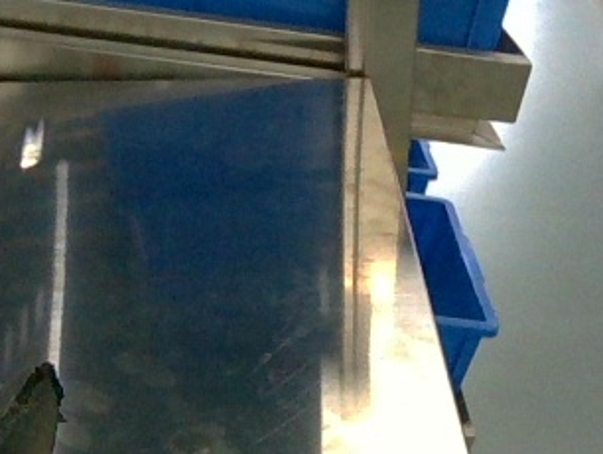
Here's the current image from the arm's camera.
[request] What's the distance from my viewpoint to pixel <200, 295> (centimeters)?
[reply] 47.1cm.
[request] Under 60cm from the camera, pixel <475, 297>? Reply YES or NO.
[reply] NO.
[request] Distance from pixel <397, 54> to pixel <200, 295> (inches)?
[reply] 15.0in.
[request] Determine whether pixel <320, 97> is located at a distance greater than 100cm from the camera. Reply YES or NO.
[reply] NO.
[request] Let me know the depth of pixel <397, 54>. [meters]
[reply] 0.752m.
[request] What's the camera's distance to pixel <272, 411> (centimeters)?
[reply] 38.7cm.
